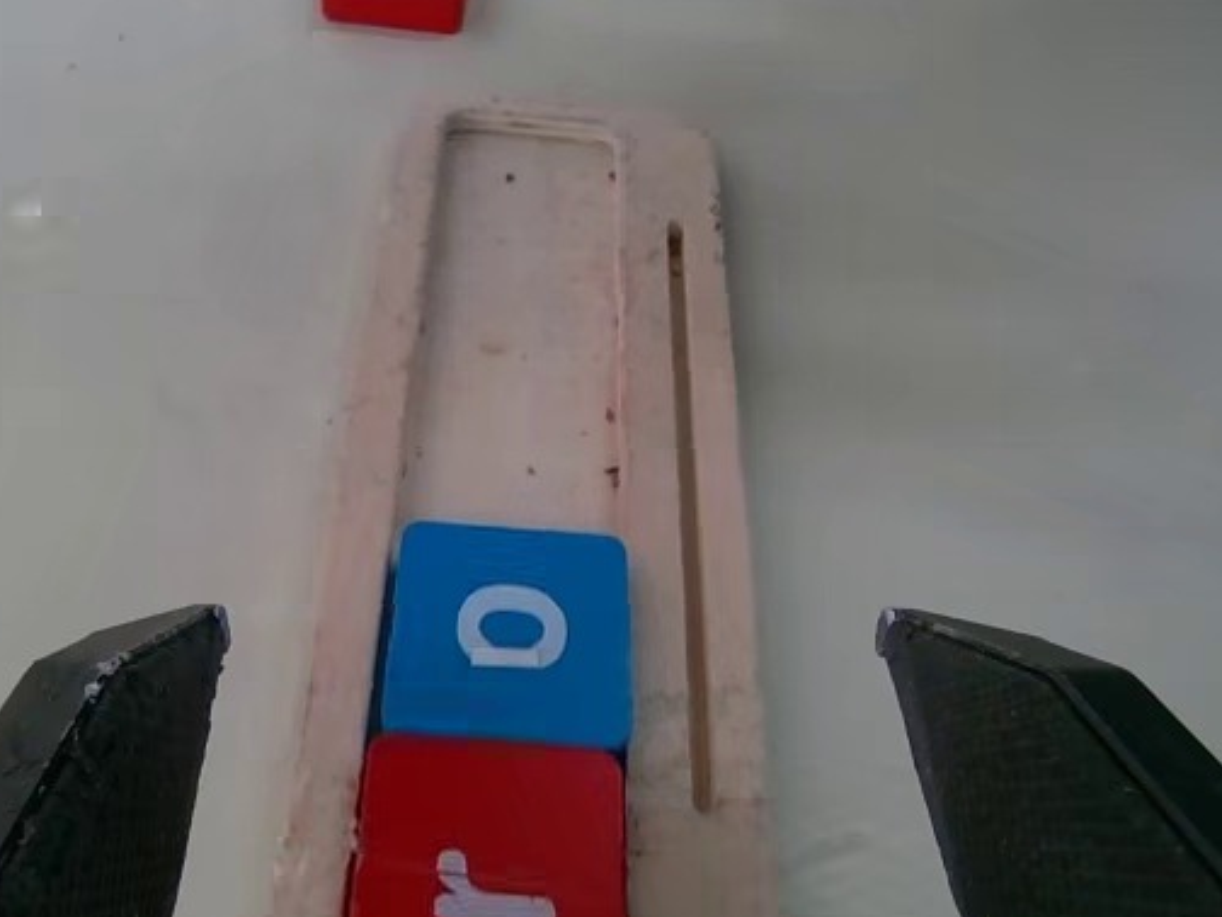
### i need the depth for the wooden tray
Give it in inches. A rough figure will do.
roughly 6 inches

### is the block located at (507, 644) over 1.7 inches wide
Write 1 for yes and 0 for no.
0

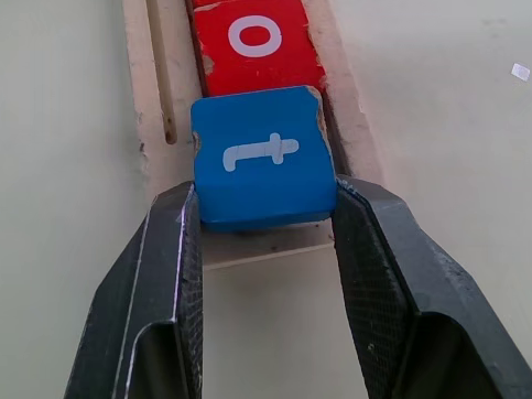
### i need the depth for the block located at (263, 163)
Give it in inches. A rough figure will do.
roughly 4 inches

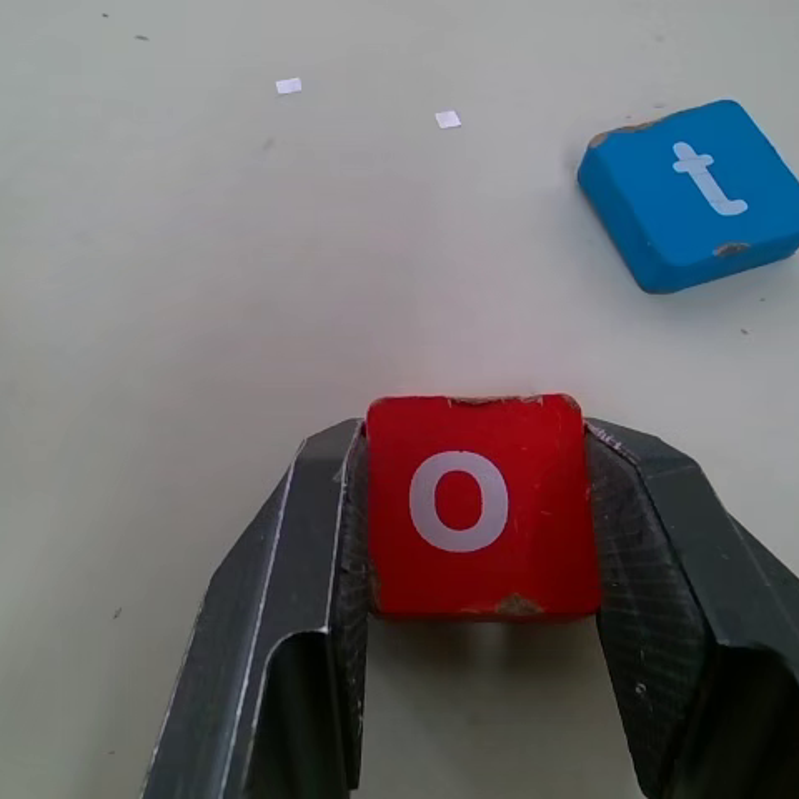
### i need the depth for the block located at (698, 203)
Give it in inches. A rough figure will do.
roughly 4 inches

